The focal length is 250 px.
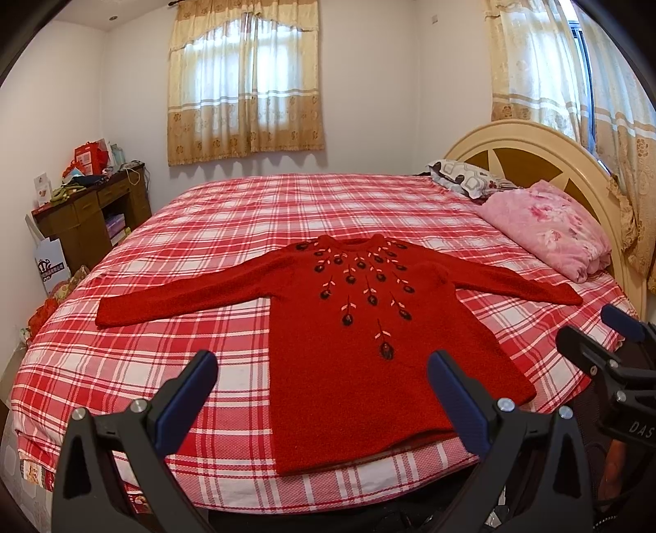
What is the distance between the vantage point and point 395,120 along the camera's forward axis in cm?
202.5

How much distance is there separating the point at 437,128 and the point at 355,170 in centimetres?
91.0

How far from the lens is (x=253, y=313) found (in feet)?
1.37

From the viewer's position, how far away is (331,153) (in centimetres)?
217.1

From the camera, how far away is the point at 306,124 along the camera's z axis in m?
1.94

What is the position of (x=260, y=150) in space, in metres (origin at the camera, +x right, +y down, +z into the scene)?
(-0.538, -1.170, 2.015)

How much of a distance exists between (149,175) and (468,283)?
9.107 feet

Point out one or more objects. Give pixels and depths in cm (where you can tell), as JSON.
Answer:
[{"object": "patterned pillow", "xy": [467, 180], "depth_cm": 110.0}, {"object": "cluttered brown desk", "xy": [90, 208]}, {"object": "red plaid bed", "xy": [164, 348], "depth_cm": 33.6}, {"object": "small red knit sweater", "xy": [368, 348], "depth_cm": 34.6}, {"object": "pink floral quilt", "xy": [549, 233]}, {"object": "cream headboard", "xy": [533, 151]}]

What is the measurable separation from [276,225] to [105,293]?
0.52 m

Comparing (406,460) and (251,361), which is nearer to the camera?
(406,460)

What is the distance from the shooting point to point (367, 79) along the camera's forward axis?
178.2cm

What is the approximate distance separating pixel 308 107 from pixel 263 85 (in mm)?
470

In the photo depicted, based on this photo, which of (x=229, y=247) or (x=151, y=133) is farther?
(x=151, y=133)

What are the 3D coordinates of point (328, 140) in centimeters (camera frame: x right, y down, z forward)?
(7.6, -130.3, 209.6)

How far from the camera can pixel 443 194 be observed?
3.656ft

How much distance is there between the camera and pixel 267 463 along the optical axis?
220mm

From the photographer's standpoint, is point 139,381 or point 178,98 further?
point 178,98

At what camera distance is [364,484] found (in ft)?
0.69
